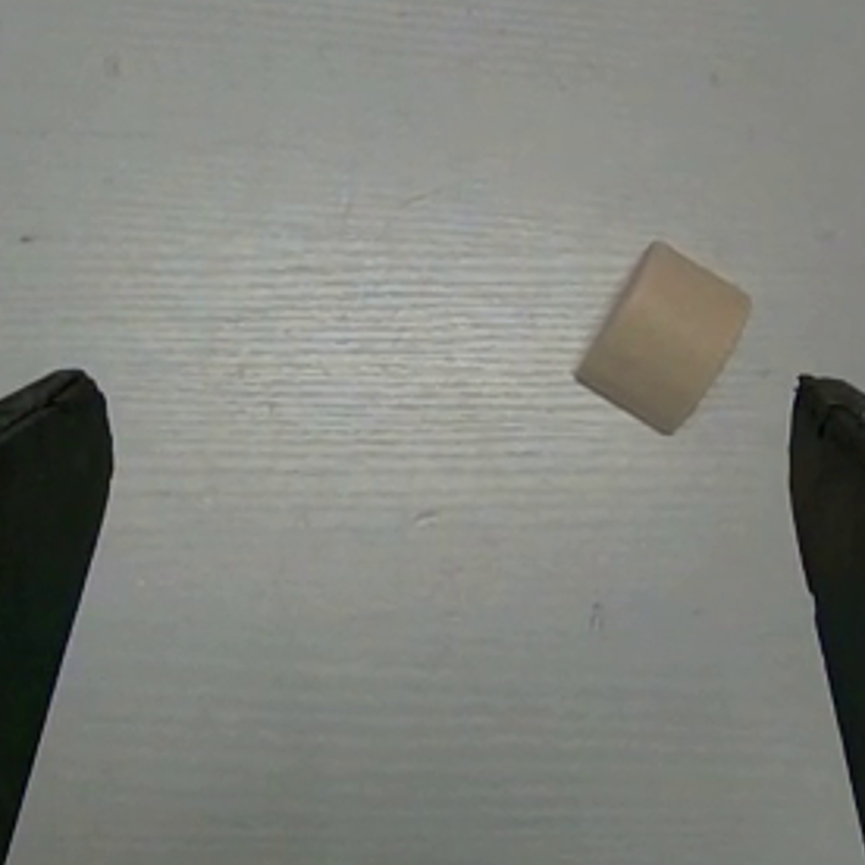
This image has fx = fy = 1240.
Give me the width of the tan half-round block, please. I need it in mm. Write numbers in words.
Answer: thirty-one millimetres
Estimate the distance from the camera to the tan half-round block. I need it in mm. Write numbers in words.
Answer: three hundred eight millimetres
